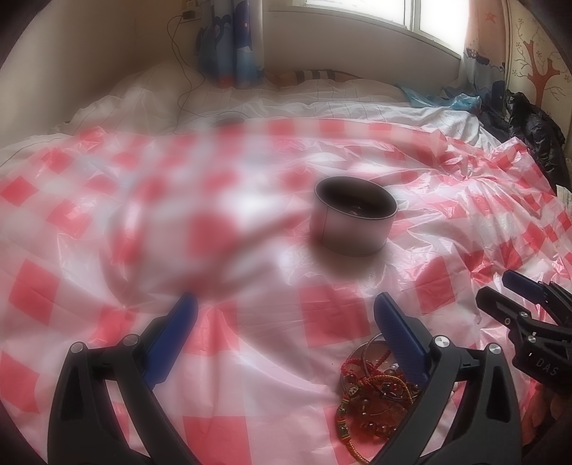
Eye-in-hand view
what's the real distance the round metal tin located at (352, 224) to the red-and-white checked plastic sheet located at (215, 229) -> 6 in
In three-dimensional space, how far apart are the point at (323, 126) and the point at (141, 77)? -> 25 in
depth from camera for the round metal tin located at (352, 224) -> 8 in
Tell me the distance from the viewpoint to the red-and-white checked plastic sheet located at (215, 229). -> 9 in
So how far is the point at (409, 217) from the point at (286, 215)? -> 7 in
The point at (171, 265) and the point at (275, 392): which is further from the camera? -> the point at (171, 265)
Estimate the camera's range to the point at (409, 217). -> 11 in
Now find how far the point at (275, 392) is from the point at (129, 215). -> 11 in
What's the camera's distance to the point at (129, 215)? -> 10 in
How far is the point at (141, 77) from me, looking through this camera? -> 19 in
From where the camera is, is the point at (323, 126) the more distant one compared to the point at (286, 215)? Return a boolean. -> true
